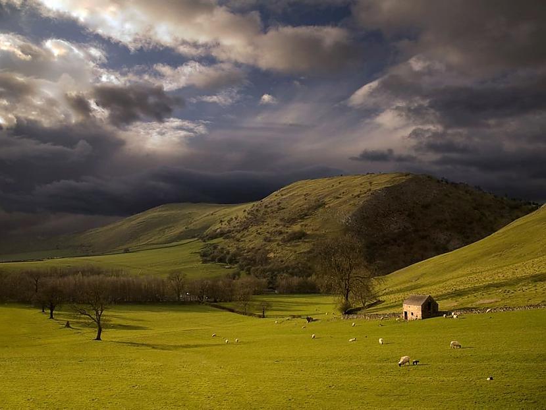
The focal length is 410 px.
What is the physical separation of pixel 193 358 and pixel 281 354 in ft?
37.6

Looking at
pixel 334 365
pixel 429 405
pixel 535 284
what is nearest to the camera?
pixel 429 405

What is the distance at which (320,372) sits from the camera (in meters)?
37.2

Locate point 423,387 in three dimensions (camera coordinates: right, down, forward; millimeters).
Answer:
(10562, 12871, 28860)

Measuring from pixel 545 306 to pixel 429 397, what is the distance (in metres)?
36.6

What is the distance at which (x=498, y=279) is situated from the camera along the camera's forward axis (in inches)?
2951

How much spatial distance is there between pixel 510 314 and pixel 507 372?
1024 inches

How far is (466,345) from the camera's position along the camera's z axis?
132 feet

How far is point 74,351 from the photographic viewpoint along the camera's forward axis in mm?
60433

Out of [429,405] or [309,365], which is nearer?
[429,405]

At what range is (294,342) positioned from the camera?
186ft

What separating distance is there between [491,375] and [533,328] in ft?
57.4

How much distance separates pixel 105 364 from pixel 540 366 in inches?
1757

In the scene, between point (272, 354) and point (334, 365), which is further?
point (272, 354)

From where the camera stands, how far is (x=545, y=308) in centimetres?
5202

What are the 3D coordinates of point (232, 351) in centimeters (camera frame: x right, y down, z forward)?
(-533, 1946, 5439)

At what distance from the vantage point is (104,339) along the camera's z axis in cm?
7490

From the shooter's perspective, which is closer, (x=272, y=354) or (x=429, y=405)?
(x=429, y=405)

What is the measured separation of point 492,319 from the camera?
51.4 m

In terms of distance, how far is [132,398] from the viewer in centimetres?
3208

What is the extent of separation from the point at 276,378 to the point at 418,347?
15807 mm

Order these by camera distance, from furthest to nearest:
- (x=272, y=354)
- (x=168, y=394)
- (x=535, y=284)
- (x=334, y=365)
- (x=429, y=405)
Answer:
1. (x=535, y=284)
2. (x=272, y=354)
3. (x=334, y=365)
4. (x=168, y=394)
5. (x=429, y=405)

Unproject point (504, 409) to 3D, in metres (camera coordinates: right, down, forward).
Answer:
(13.45, 11.87, 23.88)
